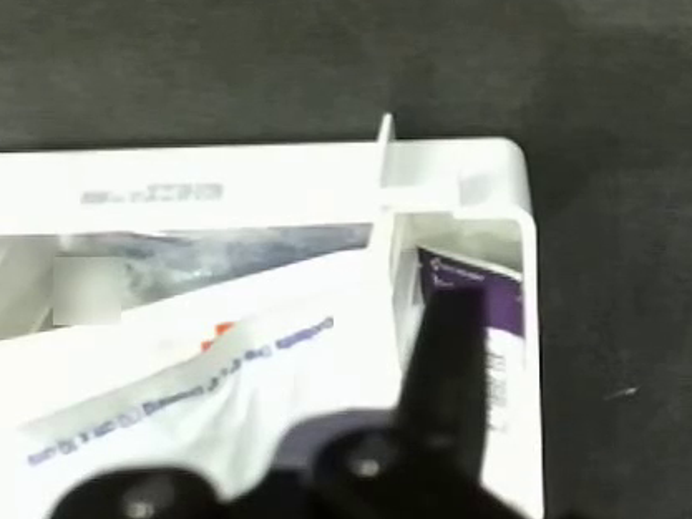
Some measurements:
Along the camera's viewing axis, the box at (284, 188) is 28.6cm out.
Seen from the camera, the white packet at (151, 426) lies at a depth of 29.6cm.
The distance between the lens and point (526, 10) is 28.0cm.
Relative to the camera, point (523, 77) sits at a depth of 28.9cm.
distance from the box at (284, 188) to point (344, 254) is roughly 2.1cm
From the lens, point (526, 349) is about 29.7cm away.
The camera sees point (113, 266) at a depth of 30.8cm.
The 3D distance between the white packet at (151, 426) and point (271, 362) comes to 3.0cm.
